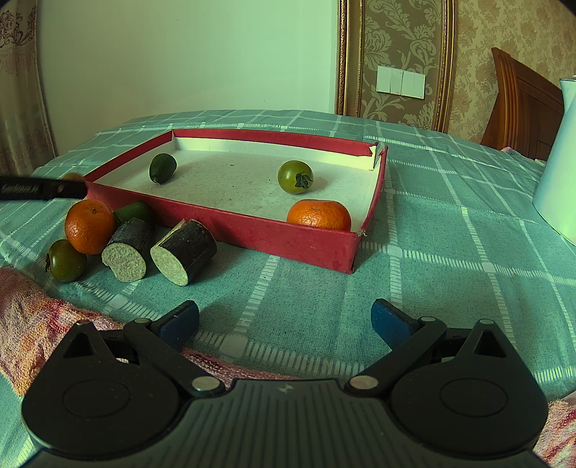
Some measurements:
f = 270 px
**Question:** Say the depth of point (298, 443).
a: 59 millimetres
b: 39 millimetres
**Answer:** b

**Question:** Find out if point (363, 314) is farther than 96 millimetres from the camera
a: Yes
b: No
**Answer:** a

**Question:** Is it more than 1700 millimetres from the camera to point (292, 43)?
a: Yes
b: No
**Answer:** b

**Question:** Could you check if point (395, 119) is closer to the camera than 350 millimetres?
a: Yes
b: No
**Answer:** b

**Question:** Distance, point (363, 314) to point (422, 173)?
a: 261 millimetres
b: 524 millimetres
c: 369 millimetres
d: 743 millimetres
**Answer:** a

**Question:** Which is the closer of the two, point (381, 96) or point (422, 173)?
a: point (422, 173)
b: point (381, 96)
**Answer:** a

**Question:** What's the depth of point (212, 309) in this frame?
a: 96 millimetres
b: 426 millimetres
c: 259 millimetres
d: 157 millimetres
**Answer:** d

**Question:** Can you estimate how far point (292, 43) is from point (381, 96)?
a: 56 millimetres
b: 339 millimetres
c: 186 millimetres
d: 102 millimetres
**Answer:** b

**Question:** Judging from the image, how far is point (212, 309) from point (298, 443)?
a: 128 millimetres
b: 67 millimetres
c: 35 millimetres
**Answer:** a

